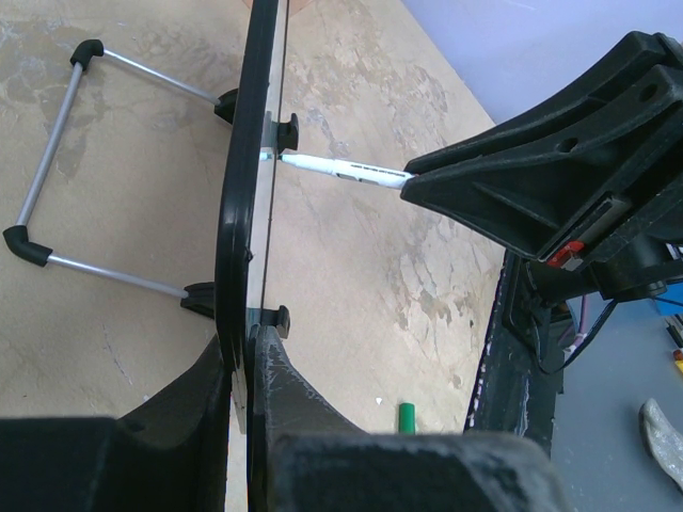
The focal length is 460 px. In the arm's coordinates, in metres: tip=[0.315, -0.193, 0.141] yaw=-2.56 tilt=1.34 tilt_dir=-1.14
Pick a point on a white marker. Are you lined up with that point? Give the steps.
White marker: at (353, 171)
Where the gripper would land if it went straight down: (126, 398)
Offset right in the picture ≈ 0.077 m
Offset up in the picture ≈ 0.115 m
Picture right, in the arm's axes = (cos(yaw), sin(yaw)) = (cos(-2.56), sin(-2.56)) = (-0.836, -0.549)
Picture up, in the arm's axes = (-sin(yaw), cos(yaw)) = (0.549, -0.836)
Move = offset right × picture right + offset up × picture up = 0.077 × (-0.836, -0.549) + 0.115 × (0.549, -0.836) = (-0.001, -0.138) m
New position = tip + move = (0.315, -0.193) + (-0.001, -0.138) = (0.314, -0.331) m
Distance to move = √((-0.001)² + (-0.138)²) = 0.138 m
Lined up (within 0.02 m)? 0.138 ≥ 0.02, so no
